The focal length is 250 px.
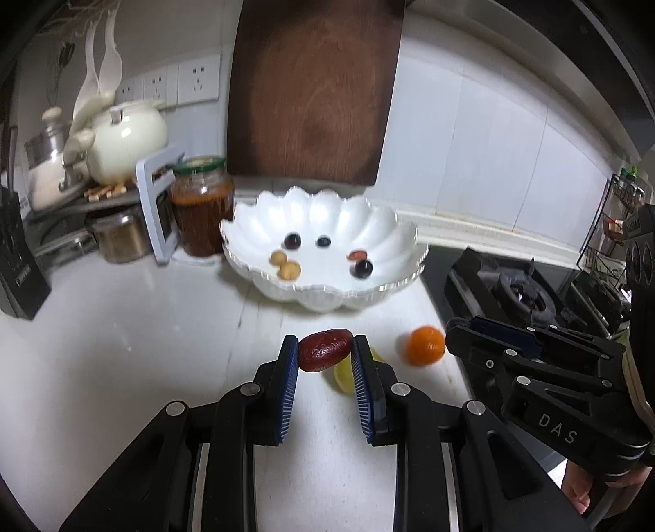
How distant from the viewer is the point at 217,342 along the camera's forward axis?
250 mm

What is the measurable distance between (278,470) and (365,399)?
14.8cm

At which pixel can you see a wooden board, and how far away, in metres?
[312,89], 0.318 metres

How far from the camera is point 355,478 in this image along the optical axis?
15.6 cm

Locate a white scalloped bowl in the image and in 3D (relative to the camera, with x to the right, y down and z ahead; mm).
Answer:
(328,291), at (4, 13, 229)

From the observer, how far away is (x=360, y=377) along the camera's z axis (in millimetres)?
89

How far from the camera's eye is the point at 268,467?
0.157 meters

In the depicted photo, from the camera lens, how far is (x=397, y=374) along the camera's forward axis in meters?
0.242

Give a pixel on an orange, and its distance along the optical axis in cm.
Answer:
(426, 345), 23.8 cm

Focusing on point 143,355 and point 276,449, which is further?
point 143,355

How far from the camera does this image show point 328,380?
0.231 m

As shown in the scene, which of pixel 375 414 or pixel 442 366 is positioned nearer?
pixel 375 414

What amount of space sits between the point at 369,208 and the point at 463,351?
346 mm

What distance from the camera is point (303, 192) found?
439mm

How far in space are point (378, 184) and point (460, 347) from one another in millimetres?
391

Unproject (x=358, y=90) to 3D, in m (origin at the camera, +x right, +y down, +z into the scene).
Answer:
(0.055, -0.300, 0.318)

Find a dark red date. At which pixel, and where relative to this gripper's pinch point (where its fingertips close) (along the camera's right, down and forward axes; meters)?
(324, 354), offset (0.000, 0.002, -0.013)

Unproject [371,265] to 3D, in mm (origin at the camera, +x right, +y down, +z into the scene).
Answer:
(66, -17, 343)

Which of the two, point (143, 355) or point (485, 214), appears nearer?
point (143, 355)

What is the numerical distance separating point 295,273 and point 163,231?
0.213m

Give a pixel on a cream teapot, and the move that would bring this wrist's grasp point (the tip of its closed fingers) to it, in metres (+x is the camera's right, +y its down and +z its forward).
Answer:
[127,140], offset (-0.289, -0.236, 0.112)

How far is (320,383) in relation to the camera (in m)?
0.229

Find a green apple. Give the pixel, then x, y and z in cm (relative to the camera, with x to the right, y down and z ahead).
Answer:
(343,374), at (1.6, 8.2, 20.3)
